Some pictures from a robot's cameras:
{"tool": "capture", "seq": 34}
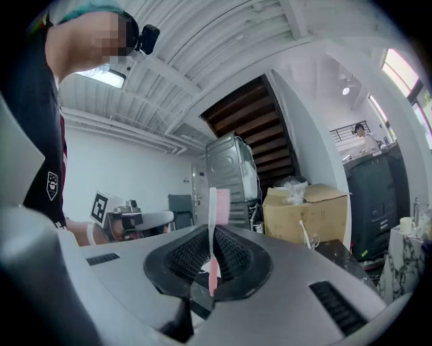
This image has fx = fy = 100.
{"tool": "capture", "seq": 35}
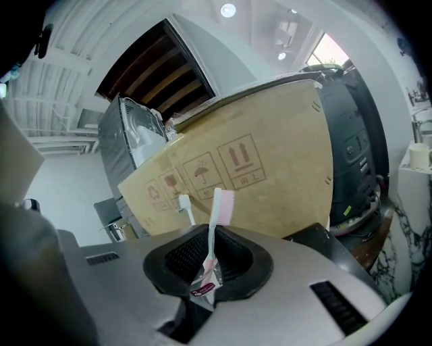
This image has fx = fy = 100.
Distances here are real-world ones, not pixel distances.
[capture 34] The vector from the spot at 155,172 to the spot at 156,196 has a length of 2 feet.
